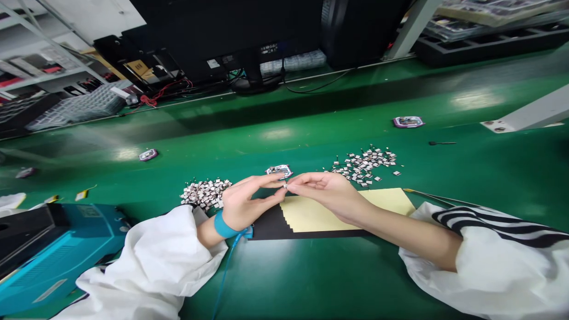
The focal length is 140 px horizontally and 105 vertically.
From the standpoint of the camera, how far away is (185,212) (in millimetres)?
200

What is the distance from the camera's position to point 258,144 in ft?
1.185

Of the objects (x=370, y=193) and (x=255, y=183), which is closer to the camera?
(x=255, y=183)

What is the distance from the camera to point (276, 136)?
378 millimetres

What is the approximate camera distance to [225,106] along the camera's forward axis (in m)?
0.628

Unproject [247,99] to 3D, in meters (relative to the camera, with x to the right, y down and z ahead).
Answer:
(-0.153, -0.327, 0.587)

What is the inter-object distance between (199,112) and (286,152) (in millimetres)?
601

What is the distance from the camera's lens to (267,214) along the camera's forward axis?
0.243 meters

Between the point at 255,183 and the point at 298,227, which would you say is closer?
the point at 255,183

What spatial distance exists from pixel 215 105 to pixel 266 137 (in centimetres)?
43.7

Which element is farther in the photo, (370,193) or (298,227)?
(370,193)

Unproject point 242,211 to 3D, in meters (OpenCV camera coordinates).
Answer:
(-0.052, 0.084, 0.167)

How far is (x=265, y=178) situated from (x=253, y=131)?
28.7 cm

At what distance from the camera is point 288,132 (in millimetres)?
384

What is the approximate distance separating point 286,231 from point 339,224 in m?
0.086

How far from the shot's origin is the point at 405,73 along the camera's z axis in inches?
19.41

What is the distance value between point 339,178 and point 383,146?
0.598 ft

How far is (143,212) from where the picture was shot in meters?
0.257

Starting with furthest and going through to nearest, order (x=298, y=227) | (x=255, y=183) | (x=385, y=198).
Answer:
(x=385, y=198)
(x=298, y=227)
(x=255, y=183)

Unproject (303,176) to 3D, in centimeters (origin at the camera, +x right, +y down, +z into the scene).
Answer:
(2.6, 3.3, 21.1)

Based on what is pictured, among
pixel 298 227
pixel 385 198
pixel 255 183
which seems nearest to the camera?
pixel 255 183

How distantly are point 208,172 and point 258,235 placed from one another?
20.4 centimetres

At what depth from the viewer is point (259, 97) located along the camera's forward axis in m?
0.575
